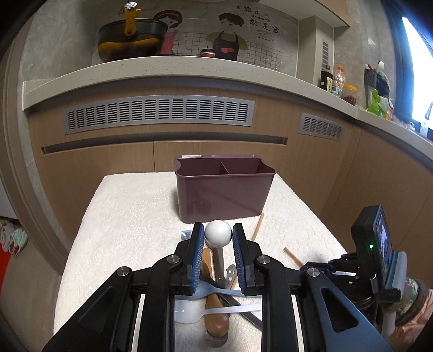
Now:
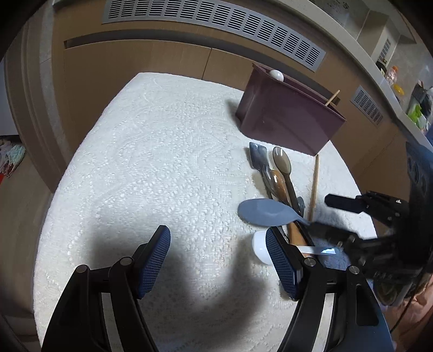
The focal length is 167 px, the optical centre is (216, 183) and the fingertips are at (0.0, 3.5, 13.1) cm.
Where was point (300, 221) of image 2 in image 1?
[220, 292]
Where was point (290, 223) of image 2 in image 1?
[209, 295]
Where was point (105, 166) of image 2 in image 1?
[87, 265]
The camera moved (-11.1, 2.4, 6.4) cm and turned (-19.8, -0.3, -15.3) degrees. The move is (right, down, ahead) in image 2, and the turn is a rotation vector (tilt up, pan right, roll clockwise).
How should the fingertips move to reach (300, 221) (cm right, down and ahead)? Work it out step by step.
Match in image 1: (220, 292)
Lens distortion: too large to triangulate
Estimated depth ≈ 16.4 cm
Right of the camera ≈ 9.3 cm
Down from the camera ≈ 4.3 cm
Offset = (right, down, depth) - fingertips = (9.3, 4.3, 16.4) - (0.0, 3.5, 13.1) = (9.3, 0.8, 3.3) cm
Would closing now pinch that exact spot? no
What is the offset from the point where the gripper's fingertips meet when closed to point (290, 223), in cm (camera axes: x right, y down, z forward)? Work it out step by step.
Match in image 1: (209, 295)
Lens distortion: too large to triangulate
Estimated depth ≈ 16.4 cm
Right of the camera ≈ 7.9 cm
Down from the camera ≈ 4.4 cm
Offset = (right, down, depth) - fingertips = (7.9, 4.4, 16.4) - (0.0, 3.5, 13.1) = (7.9, 0.9, 3.3) cm
Would closing now pinch that exact spot? no
